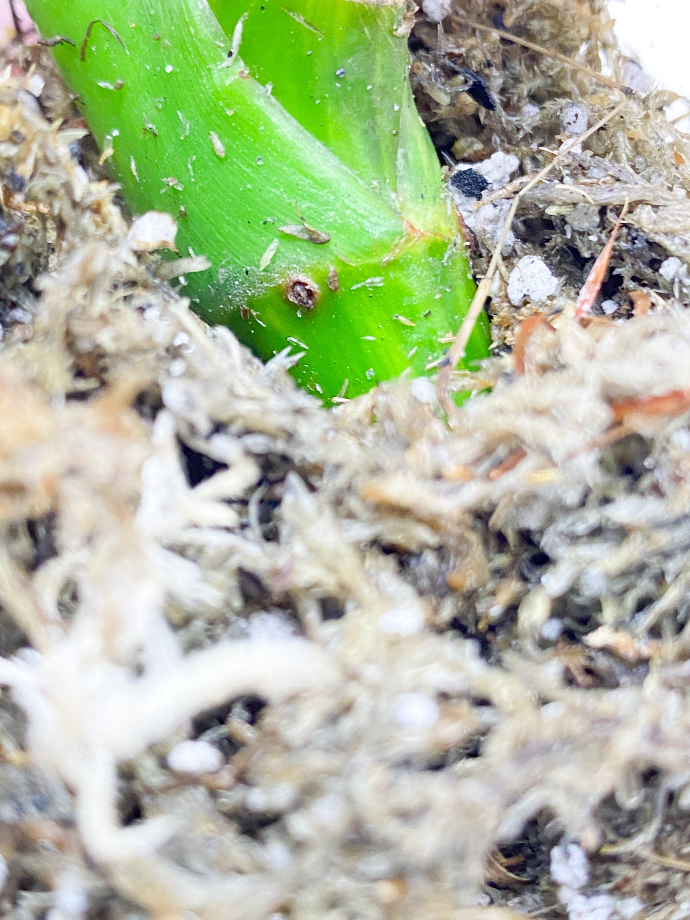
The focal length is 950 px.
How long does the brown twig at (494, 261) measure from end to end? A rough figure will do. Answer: 26 mm
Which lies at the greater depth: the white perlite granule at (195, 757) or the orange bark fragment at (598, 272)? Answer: the orange bark fragment
